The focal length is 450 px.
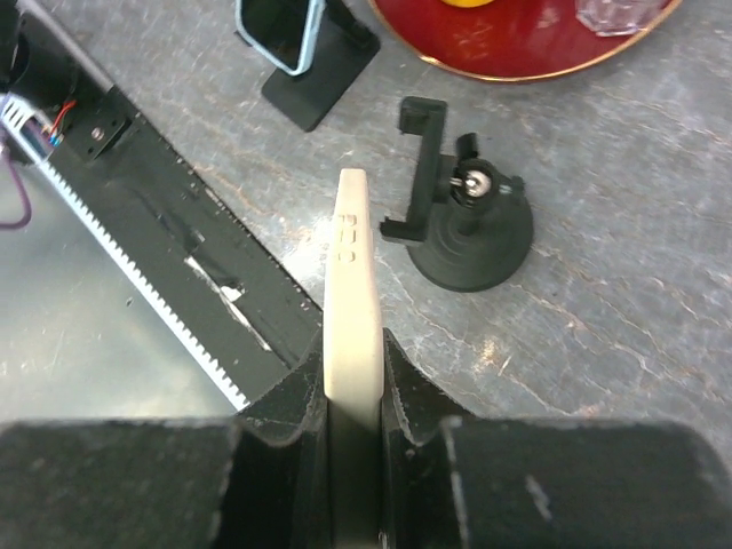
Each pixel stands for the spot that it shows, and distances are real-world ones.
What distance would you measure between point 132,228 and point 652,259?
50.2cm

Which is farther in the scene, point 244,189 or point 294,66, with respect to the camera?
point 244,189

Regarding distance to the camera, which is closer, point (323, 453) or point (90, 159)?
point (323, 453)

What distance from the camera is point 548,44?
395 mm

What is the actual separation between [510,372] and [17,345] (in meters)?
0.529

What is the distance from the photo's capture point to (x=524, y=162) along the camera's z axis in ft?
1.304

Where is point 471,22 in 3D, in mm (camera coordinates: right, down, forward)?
(100, -234, 410)

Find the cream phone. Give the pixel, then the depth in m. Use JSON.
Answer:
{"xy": [350, 257], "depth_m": 0.117}

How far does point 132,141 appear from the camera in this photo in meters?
0.482

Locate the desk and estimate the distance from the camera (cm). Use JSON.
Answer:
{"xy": [595, 343], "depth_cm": 37.8}

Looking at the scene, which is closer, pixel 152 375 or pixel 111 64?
pixel 152 375

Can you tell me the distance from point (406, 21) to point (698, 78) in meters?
0.257

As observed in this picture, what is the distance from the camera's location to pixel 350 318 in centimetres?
9.8

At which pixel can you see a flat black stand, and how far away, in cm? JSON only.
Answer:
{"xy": [326, 86], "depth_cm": 43.4}

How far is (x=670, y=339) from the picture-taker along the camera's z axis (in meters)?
0.366

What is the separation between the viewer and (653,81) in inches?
14.92

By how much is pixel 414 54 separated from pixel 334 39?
8.0 centimetres

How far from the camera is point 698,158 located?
369mm

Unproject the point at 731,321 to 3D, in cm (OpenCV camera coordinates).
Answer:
(29.7, 3.8, 35.8)

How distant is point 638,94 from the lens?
1.249 feet
